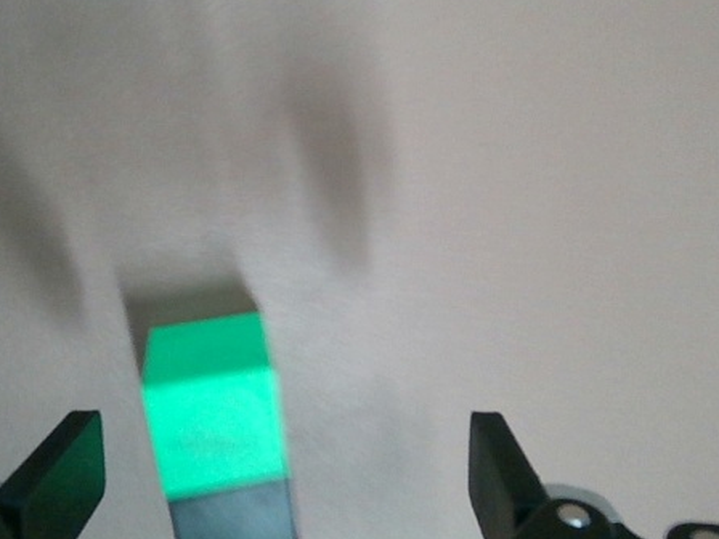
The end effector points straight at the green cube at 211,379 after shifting 1 inch left and 1 inch up.
